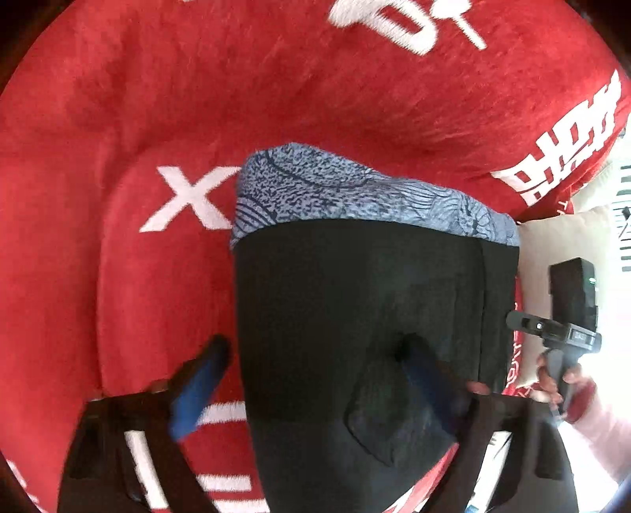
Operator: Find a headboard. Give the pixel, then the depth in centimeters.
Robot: I can't spot any headboard.
Operator: folded pants visible?
Robot: yes
